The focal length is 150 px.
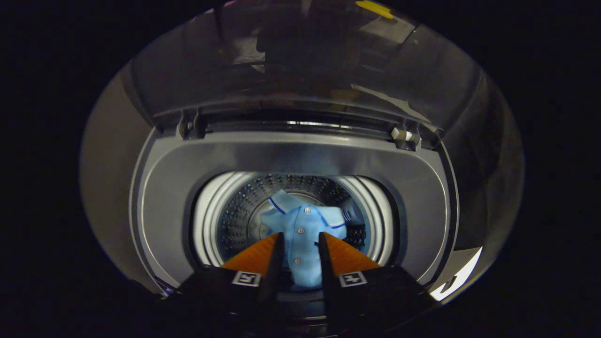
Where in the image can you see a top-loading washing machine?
[155,206]

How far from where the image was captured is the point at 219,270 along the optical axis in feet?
0.202

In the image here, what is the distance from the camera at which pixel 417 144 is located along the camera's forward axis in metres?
0.135

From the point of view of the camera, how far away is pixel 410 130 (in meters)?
0.139

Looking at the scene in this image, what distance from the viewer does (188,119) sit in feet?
0.414

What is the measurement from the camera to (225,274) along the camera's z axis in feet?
0.194

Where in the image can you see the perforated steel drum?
[235,211]

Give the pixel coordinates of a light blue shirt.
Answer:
(300, 220)

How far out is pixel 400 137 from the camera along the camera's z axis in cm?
13.6

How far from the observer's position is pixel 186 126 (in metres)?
0.127

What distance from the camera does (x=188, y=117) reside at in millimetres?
125
